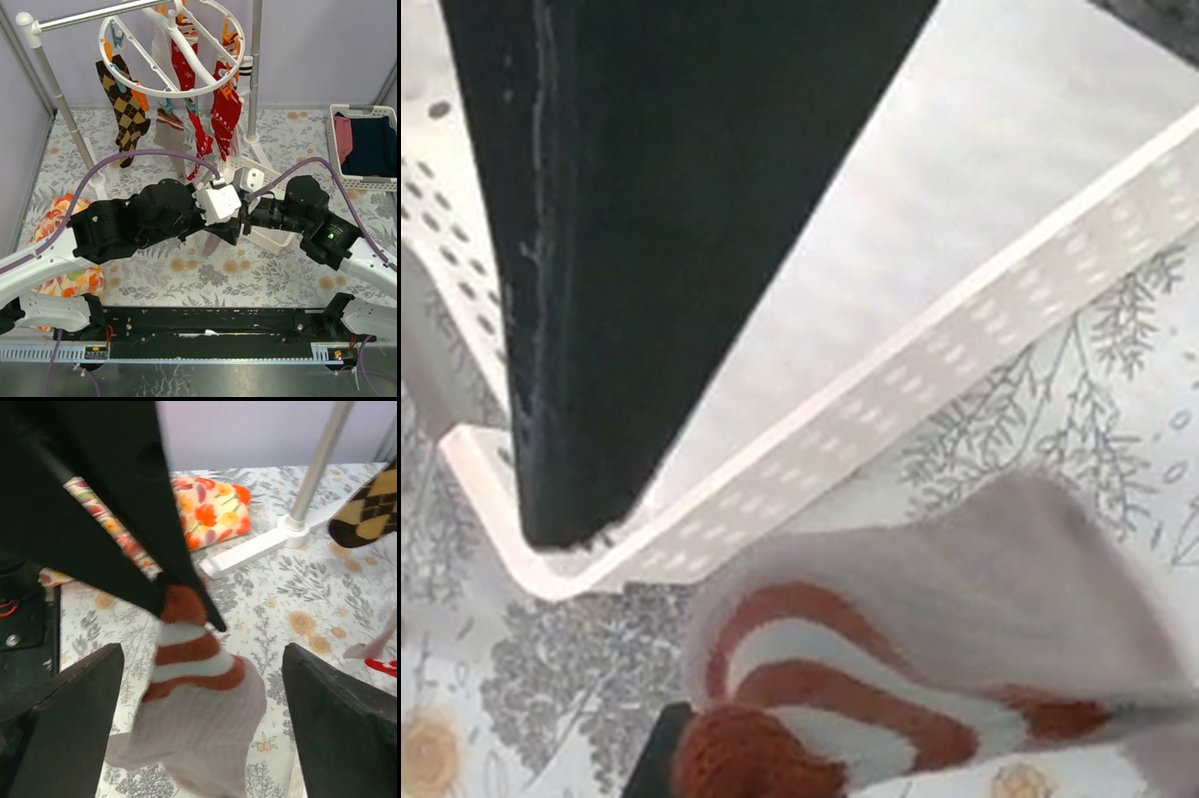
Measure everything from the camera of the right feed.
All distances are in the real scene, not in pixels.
The point at (647,378) and the point at (551,581) are 0.274 m apart.
Of the point at (647,378) and the point at (447,592), the one sitting further away is the point at (447,592).
Comparing how far the point at (551,581) and the point at (405,554) are from the camera, the nearer is the point at (551,581).
